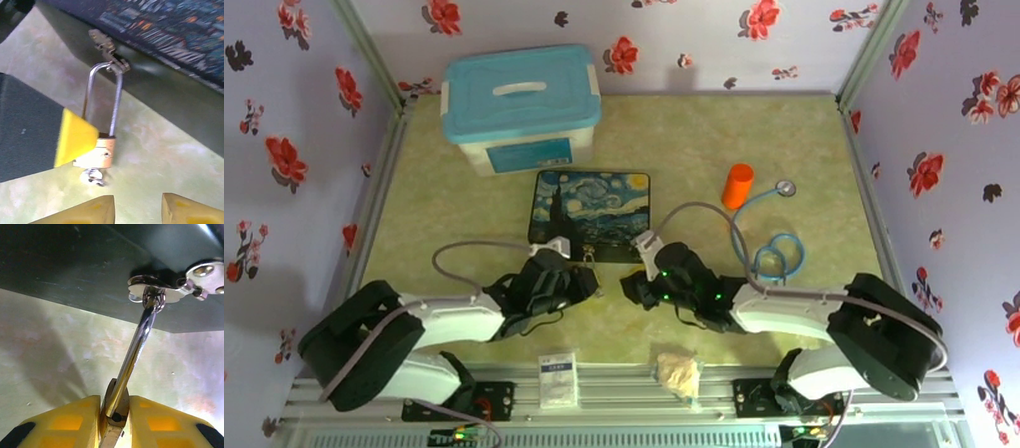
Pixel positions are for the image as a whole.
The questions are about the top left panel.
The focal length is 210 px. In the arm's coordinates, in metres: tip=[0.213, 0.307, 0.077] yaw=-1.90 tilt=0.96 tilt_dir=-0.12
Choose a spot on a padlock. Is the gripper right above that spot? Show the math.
Padlock: pixel (101, 153)
Going straight down, the gripper lands at: (164, 215)
Gap right in the picture ~ -0.038 m
Gap up in the picture ~ 0.041 m
Picture right, in the arm's axes = (cos(yaw), sin(yaw)) = (cos(-1.90), sin(-1.90)) = (-0.323, -0.946)
Picture up, in the arm's axes = (-sin(yaw), cos(yaw)) = (0.946, -0.323)
Move = gap right * picture right + gap up * picture up = -0.038 * (-0.323, -0.946) + 0.041 * (0.946, -0.323) = (0.051, 0.023) m
Target = tip + move = (0.213, 0.307) + (0.051, 0.023) = (0.264, 0.330) m
Length of the move = sqrt(0.051**2 + 0.023**2) = 0.056 m
Lined up (within 0.02 m)? 0.056 >= 0.02, so no
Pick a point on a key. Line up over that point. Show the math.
Key: pixel (92, 177)
Going straight down, the gripper lands at: (164, 215)
Gap right in the picture ~ -0.057 m
Gap up in the picture ~ 0.030 m
Picture right, in the arm's axes = (cos(yaw), sin(yaw)) = (cos(-1.90), sin(-1.90)) = (-0.323, -0.946)
Picture up, in the arm's axes = (-sin(yaw), cos(yaw)) = (0.946, -0.323)
Move = gap right * picture right + gap up * picture up = -0.057 * (-0.323, -0.946) + 0.030 * (0.946, -0.323) = (0.047, 0.044) m
Target = tip + move = (0.213, 0.307) + (0.047, 0.044) = (0.260, 0.351) m
Length of the move = sqrt(0.047**2 + 0.044**2) = 0.064 m
Lined up before the move (within 0.02 m)? 0.064 >= 0.02, so no
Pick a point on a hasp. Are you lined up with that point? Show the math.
Hasp: pixel (105, 41)
Going straight down, the gripper lands at: (164, 215)
Gap right in the picture ~ -0.013 m
Gap up in the picture ~ 0.091 m
Picture right, in the arm's axes = (cos(yaw), sin(yaw)) = (cos(-1.90), sin(-1.90)) = (-0.323, -0.946)
Picture up, in the arm's axes = (-sin(yaw), cos(yaw)) = (0.946, -0.323)
Move = gap right * picture right + gap up * picture up = -0.013 * (-0.323, -0.946) + 0.091 * (0.946, -0.323) = (0.090, -0.017) m
Target = tip + move = (0.213, 0.307) + (0.090, -0.017) = (0.303, 0.290) m
Length of the move = sqrt(0.090**2 + (-0.017)**2) = 0.092 m
Lined up (within 0.02 m)? 0.092 >= 0.02, so no
